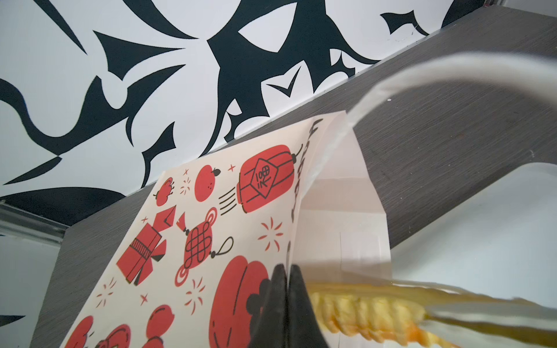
1. depth from camera for pixel 80,169
[1] 9.9 inches
[2] 22.9 inches
[3] 15.1 inches
3
2. Give the 3D distance separating pixel 80,169 and pixel 69,196.
[1] 4.7 inches
[2] 1.9 inches
[3] 3.0 inches
3
3. checking depth order, pixel 283,165 or pixel 396,62 nearer the camera?
[1] pixel 283,165
[2] pixel 396,62
1
4. For this image, is pixel 152,92 less than 10 inches away from the camera?
[1] No
[2] Yes
1
5. distance from camera to pixel 112,119?
[1] 8.8 inches
[2] 13.8 inches
2
6. How far back from the lens is pixel 69,196?
[1] 16.0 inches
[2] 53.2 inches
[3] 29.2 inches
1
7. Compute the depth of pixel 244,271 in camera coordinates.
[1] 2.6 inches
[2] 4.9 inches
2
